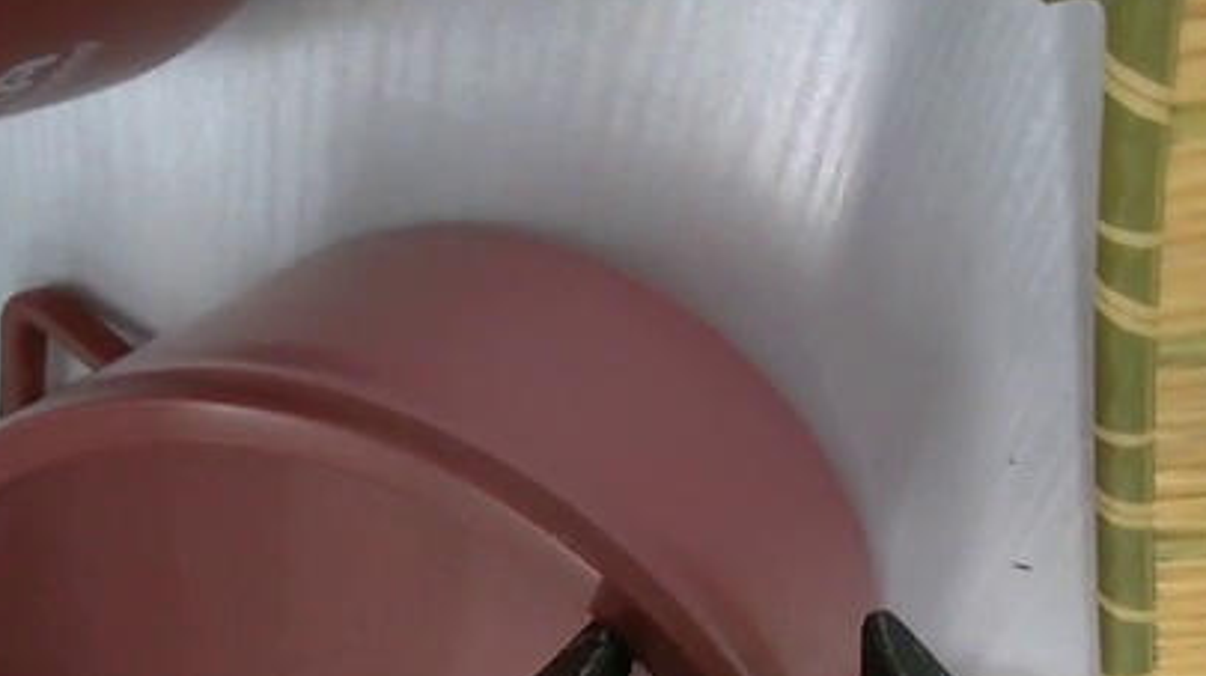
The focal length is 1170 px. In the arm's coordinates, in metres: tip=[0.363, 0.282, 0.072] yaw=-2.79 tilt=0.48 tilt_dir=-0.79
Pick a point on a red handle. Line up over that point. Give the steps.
Red handle: pixel (40, 317)
Where the gripper would land: (741, 626)
Offset right in the image ~ -0.149 m
Offset up in the image ~ 0.013 m
Image right, in the arm's axes = (cos(yaw), sin(yaw)) = (cos(-2.79), sin(-2.79)) = (-0.939, -0.344)
Image up, in the arm's axes = (-sin(yaw), cos(yaw)) = (0.344, -0.939)
Move = offset right * image right + offset up * image up = -0.149 * (-0.939, -0.344) + 0.013 * (0.344, -0.939) = (0.144, 0.039) m
Goal = tip + move = (0.363, 0.282) + (0.144, 0.039) = (0.507, 0.321) m
Length of the move = sqrt(0.144**2 + 0.039**2) = 0.149 m
Already lined up (within 0.02 m)? 0.149 >= 0.02, so no
